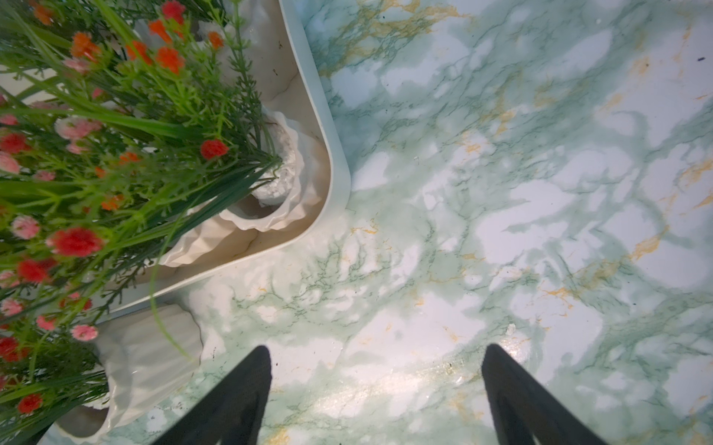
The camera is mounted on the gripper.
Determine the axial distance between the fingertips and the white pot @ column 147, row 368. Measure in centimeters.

7.6 centimeters or so.

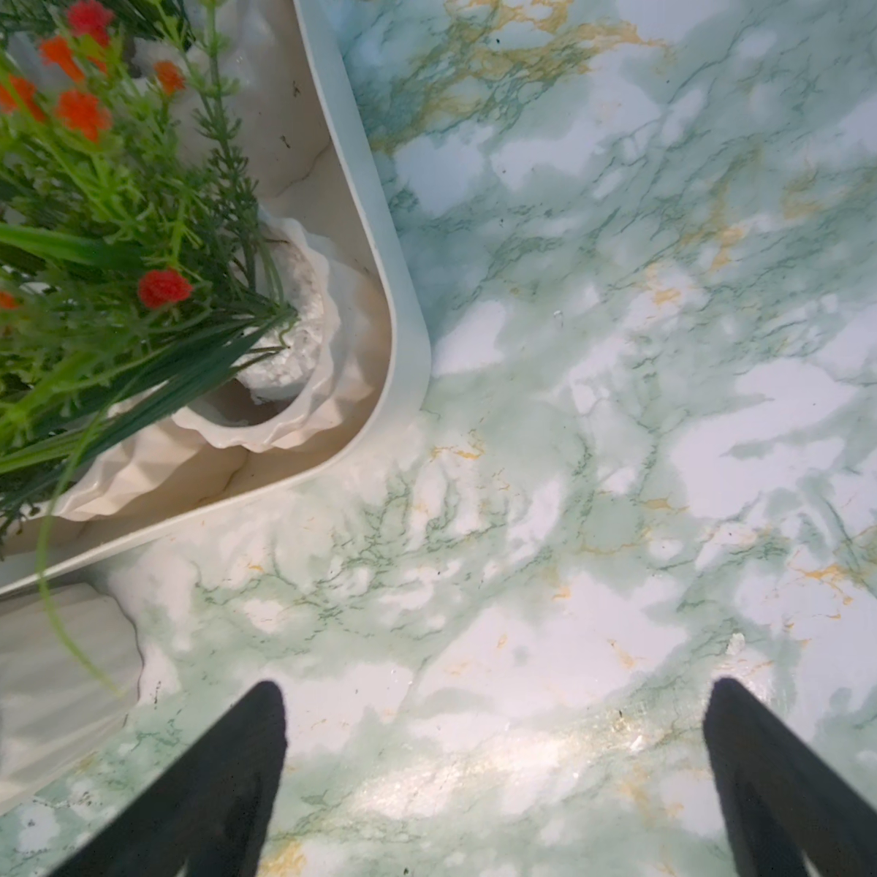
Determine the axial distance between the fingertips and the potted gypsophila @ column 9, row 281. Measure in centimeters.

5.1 centimeters or so.

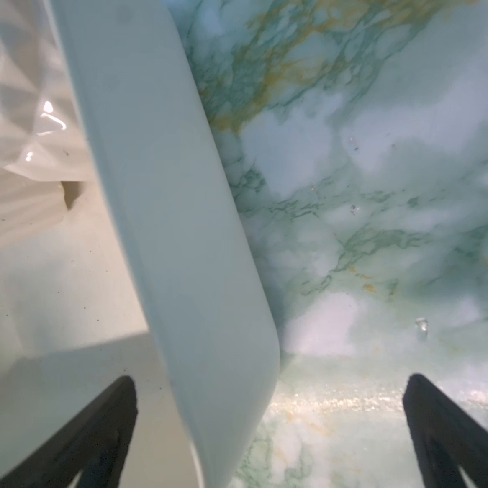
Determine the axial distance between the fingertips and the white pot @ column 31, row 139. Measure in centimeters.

4.8 centimeters or so.

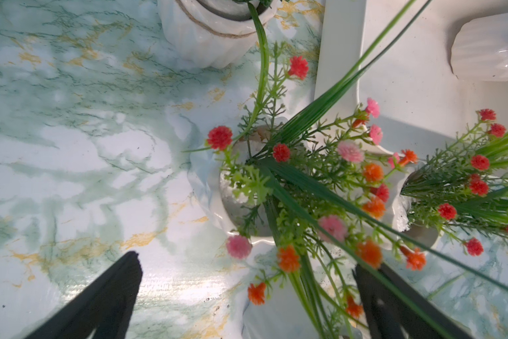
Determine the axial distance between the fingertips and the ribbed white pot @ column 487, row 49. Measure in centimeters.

27.6 centimeters or so.

